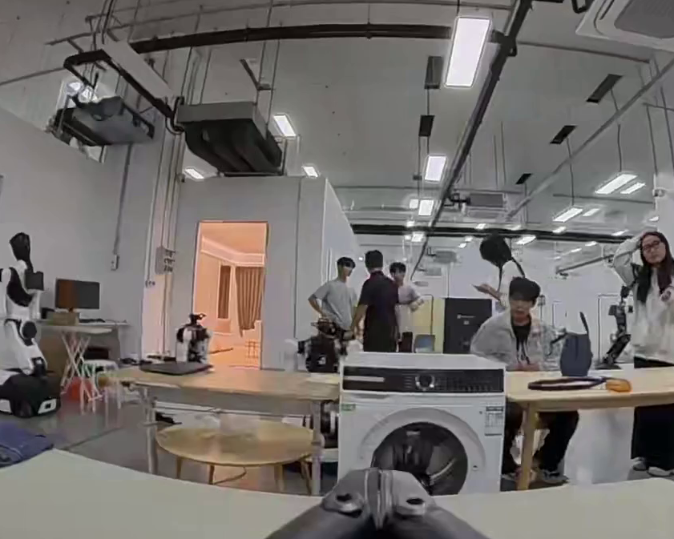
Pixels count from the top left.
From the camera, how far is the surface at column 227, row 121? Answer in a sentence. The surface at column 227, row 121 is at a depth of 5.39 meters.
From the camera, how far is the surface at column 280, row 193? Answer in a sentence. The surface at column 280, row 193 is at a depth of 6.84 meters.
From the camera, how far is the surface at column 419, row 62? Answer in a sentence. The surface at column 419, row 62 is at a depth of 7.13 meters.
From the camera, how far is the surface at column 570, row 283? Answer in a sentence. The surface at column 570, row 283 is at a depth of 8.79 meters.
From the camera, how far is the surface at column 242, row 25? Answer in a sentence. The surface at column 242, row 25 is at a depth of 6.07 meters.
